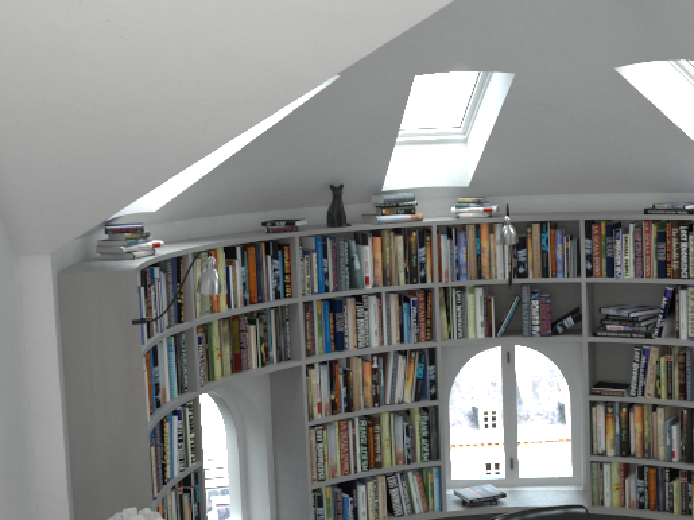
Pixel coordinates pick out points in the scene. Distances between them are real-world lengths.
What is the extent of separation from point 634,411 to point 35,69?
500cm

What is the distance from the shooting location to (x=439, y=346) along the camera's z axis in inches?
298

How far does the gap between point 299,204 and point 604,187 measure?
1956 mm

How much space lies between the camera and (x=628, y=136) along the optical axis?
22.9ft

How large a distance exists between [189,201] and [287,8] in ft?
11.2

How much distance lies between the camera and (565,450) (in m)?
33.6

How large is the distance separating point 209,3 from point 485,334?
472 cm

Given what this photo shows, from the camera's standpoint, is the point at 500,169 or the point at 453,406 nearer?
the point at 500,169

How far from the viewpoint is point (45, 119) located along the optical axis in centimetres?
386

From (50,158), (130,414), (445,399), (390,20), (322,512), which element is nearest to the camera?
(390,20)

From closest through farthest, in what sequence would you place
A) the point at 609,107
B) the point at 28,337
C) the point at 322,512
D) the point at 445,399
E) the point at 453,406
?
the point at 28,337
the point at 609,107
the point at 322,512
the point at 445,399
the point at 453,406

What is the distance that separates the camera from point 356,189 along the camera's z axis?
7.51 metres

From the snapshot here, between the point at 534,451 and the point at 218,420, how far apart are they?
971cm

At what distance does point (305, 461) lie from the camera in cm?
725

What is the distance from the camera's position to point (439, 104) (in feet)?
67.0

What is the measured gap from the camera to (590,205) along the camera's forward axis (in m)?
7.71

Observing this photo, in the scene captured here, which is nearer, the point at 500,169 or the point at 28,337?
the point at 28,337

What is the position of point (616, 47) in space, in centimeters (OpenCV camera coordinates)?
(141, -111, 618)

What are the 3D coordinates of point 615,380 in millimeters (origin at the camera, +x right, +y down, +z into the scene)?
(1759, 792, 7747)

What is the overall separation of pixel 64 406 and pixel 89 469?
1.18 feet

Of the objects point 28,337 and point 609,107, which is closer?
point 28,337

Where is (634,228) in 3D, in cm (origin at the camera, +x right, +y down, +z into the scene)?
(178, -20, 730)

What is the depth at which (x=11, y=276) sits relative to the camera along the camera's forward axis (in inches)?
188
